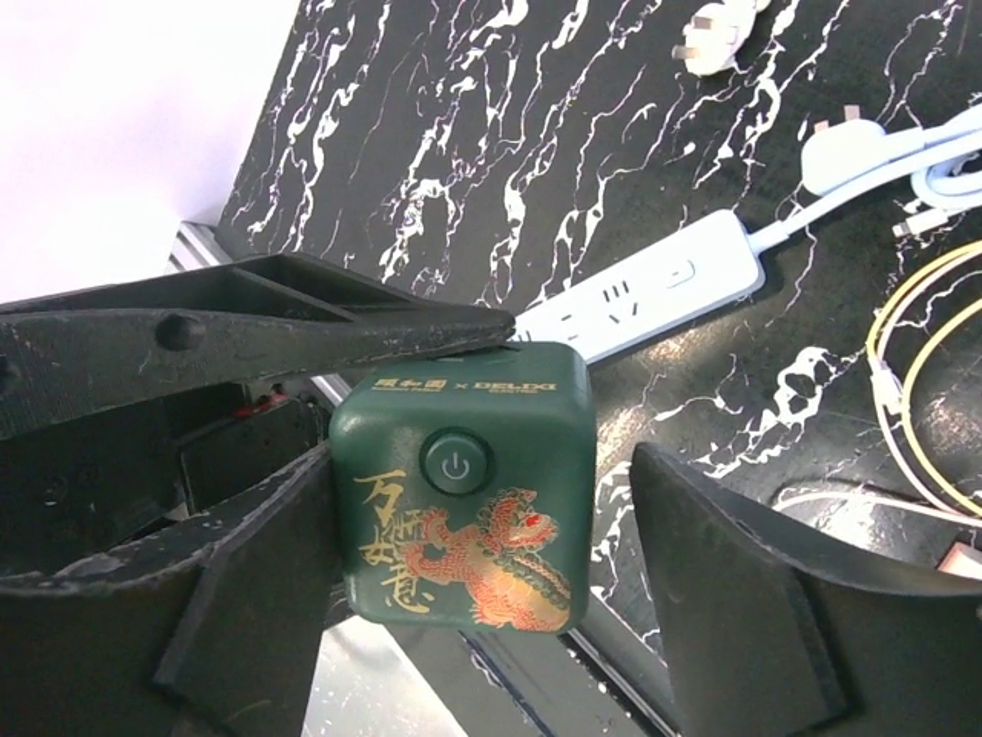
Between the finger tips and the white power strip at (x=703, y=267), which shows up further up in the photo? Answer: the white power strip at (x=703, y=267)
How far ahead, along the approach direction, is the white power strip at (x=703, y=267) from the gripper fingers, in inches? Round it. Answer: 6
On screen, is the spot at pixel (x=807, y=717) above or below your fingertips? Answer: below
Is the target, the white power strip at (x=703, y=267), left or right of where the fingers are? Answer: right
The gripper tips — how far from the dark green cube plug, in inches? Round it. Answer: 1
